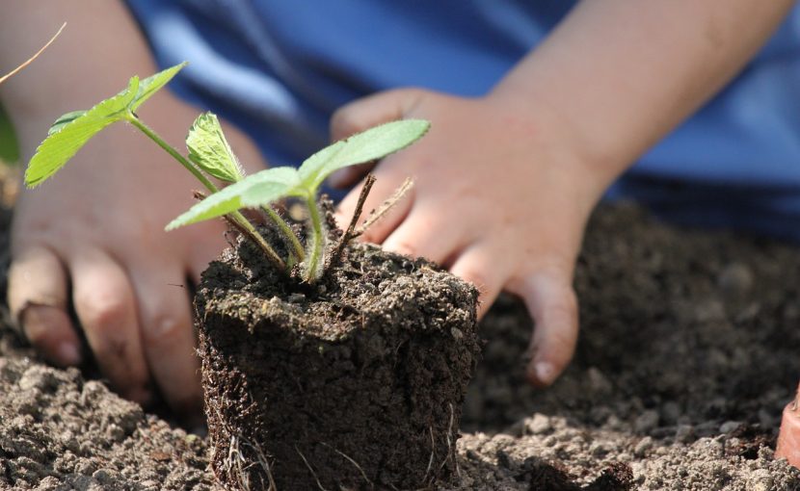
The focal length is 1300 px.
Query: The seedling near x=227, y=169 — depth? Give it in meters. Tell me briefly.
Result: The seedling near x=227, y=169 has a depth from the camera of 0.344 meters.
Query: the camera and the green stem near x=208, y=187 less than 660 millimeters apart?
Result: yes
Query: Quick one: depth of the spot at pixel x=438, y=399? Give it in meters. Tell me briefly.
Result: The spot at pixel x=438, y=399 is at a depth of 0.342 meters.
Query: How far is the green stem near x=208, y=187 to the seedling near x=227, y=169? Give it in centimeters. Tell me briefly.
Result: The distance separating the green stem near x=208, y=187 and the seedling near x=227, y=169 is roughly 1.0 centimeters.
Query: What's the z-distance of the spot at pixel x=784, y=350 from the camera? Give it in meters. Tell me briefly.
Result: Measured from the camera, the spot at pixel x=784, y=350 is 0.474 meters away.
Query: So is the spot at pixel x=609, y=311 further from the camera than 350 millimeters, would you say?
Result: yes
